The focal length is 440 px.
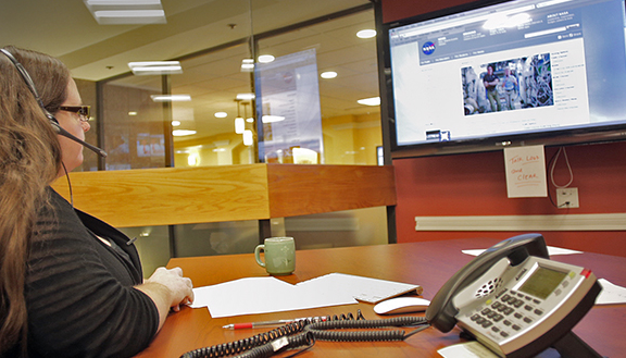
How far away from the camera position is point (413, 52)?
2597 mm

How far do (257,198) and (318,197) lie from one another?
43cm

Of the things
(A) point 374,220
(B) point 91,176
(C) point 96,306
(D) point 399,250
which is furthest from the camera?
(A) point 374,220

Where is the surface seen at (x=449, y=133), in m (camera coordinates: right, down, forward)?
(0.77, -0.25, 2.51)

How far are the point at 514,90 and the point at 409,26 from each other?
699 millimetres

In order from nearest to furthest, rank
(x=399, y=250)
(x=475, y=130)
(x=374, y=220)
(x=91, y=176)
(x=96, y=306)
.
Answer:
1. (x=96, y=306)
2. (x=399, y=250)
3. (x=91, y=176)
4. (x=475, y=130)
5. (x=374, y=220)

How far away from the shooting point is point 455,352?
574mm

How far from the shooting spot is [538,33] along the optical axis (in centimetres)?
230

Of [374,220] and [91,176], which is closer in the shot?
[91,176]

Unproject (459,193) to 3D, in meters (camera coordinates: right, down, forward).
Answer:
(0.92, 0.09, 2.79)

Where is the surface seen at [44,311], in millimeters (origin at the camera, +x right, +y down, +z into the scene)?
(-349, 172, 541)

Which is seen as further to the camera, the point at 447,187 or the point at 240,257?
the point at 447,187

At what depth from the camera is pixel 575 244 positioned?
2.49m

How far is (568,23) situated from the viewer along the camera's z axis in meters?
2.24

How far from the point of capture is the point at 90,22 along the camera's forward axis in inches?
107

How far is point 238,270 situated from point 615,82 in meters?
2.03

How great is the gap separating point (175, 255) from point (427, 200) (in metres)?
1.63

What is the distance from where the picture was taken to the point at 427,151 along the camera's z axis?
260cm

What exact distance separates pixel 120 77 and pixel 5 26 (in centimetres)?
72

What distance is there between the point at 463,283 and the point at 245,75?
7.44 ft

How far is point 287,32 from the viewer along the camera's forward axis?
2919mm

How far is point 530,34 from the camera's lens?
231cm

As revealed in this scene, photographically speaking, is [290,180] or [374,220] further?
[374,220]
